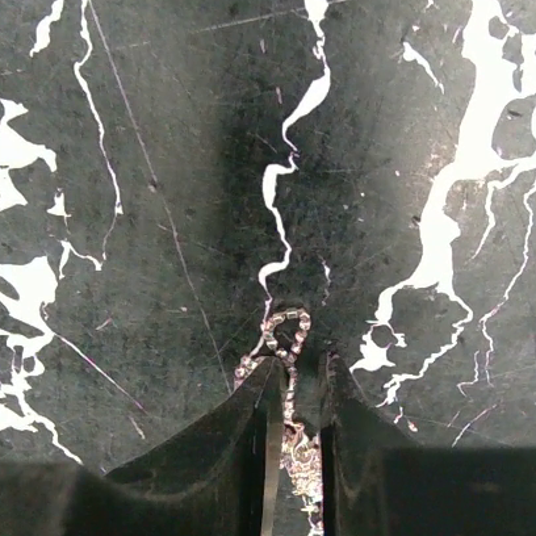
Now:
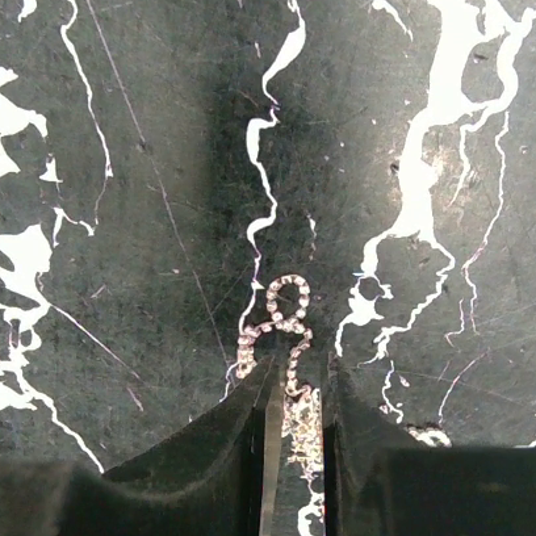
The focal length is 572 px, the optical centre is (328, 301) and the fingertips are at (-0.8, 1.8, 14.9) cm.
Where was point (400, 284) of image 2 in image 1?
[414, 333]
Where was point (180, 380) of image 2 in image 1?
[183, 412]
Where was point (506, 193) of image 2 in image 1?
[531, 251]
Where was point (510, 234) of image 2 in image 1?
[532, 291]
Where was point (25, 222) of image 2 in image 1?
[31, 253]
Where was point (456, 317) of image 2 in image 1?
[470, 368]
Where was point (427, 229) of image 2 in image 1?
[446, 281]
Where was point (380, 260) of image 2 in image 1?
[395, 309]
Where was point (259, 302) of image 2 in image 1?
[266, 342]
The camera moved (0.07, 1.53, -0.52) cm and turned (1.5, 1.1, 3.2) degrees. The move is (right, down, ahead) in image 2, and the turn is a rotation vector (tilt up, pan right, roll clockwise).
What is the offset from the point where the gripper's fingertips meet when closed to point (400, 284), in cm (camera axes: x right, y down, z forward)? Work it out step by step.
In image 1: (414, 333)
Lens distortion: small
Without the rotation = (414, 333) rotated by (-1.5, -1.1, -3.2) degrees = (405, 343)
Parallax in y = 343 - 284 = 59 px
Pixels from centre = 343 - 301 = 42 px
Depth = (focal length * move down - pixels from centre * move ahead) / parallax = (572 * 1.53 - 42 * (-0.52)) / 59 = (875.16 - (-21.84)) / 59 = 897 / 59 = 15.2 cm
Right of the camera = (x - centre x) * depth / focal length = (400 - 328) * 15.2 / 572 = 1.9 cm
Down from the camera = (y - centre y) * depth / focal length = (284 - 301) * 15.2 / 572 = -0.5 cm
From the fingertips = (right, down, depth) - fingertips = (1.9, -0.5, 15.2) - (-0.8, 1.8, 14.9) = (2.7, -2.3, 0.3) cm
Between the fingers? no
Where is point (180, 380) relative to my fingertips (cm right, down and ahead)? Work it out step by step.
In image 1: (183, 412)
Lens distortion: small
Without the rotation = (183, 412) rotated by (-1.5, -1.1, -3.2) degrees = (177, 437)
Parallax in y = 437 - 380 = 57 px
Pixels from centre = 437 - 301 = 136 px
Depth = (focal length * move down - pixels from centre * move ahead) / parallax = (572 * 1.53 - 136 * (-0.52)) / 57 = (875.16 - (-70.72)) / 57 = 945.88 / 57 = 16.6 cm
Right of the camera = (x - centre x) * depth / focal length = (180 - 328) * 16.6 / 572 = -4.3 cm
Down from the camera = (y - centre y) * depth / focal length = (380 - 301) * 16.6 / 572 = 2.3 cm
From the fingertips = (right, down, depth) - fingertips = (-4.3, 2.3, 16.6) - (-0.8, 1.8, 14.9) = (-3.5, 0.5, 1.7) cm
Between the fingers? maybe
